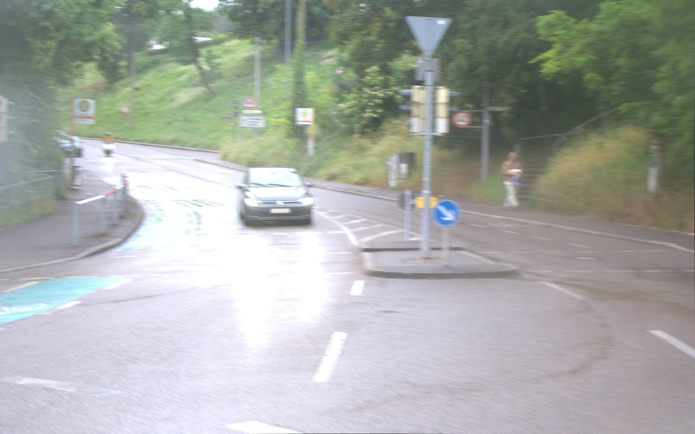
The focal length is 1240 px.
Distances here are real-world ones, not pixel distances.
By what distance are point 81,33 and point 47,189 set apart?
6716 millimetres

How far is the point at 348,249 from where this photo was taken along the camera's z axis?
24330 mm

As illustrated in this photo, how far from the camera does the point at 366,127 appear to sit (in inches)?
2556

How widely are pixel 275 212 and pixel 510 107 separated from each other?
16904mm

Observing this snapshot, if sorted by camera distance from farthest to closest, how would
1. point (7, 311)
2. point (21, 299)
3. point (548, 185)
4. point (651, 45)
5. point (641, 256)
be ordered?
point (548, 185) > point (651, 45) > point (641, 256) > point (21, 299) > point (7, 311)

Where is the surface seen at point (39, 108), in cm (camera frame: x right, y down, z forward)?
(-955, -322, 3873)

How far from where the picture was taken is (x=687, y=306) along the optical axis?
15.1 m

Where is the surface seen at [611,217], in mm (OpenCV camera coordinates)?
(7107, 121, 33036)

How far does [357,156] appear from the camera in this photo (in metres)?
57.6

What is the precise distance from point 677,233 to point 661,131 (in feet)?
18.3

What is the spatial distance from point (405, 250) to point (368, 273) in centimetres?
436

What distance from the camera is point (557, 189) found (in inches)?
1446

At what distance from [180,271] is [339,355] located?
9.83m

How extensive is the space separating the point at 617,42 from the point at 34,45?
14788mm

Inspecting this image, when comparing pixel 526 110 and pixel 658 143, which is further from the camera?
pixel 526 110

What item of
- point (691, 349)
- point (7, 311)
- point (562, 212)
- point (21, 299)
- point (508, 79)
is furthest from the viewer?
point (508, 79)

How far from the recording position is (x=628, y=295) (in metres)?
16.0

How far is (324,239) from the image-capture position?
86.7 ft

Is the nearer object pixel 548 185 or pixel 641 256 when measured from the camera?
pixel 641 256

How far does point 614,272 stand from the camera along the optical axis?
20.1 m

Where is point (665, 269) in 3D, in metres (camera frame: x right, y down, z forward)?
(5.31, 0.93, 20.56)

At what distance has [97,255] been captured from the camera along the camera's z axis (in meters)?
23.7

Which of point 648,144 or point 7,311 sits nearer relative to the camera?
point 7,311
